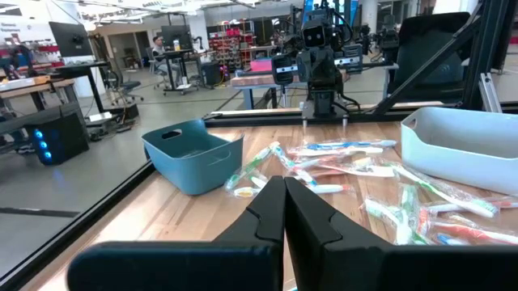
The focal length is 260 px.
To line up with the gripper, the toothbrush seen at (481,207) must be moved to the left in this image.
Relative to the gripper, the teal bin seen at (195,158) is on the left.
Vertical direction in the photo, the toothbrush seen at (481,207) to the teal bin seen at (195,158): up.
